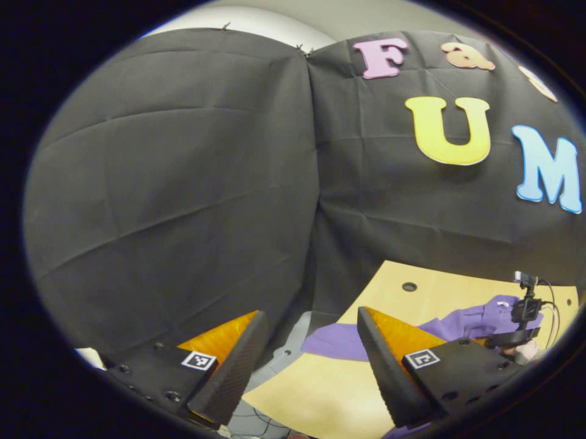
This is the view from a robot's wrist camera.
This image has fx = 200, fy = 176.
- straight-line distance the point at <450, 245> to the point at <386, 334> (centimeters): 77.4
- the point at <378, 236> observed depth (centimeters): 87.5
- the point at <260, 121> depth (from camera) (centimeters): 81.6
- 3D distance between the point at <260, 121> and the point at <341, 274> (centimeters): 106.2
